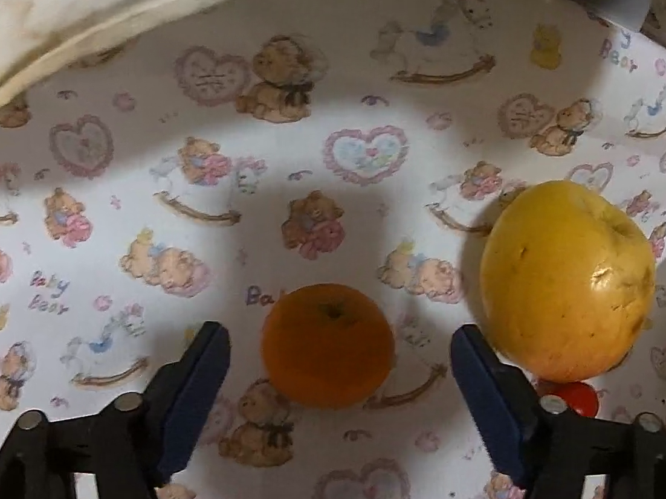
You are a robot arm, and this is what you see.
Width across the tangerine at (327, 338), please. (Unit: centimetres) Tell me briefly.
Just about 4.9 centimeters.
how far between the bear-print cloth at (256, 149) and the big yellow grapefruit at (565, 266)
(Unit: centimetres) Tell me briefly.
Just about 13.3 centimeters.
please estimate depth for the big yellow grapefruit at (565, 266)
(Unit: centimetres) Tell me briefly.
Somewhere near 11.9 centimeters.
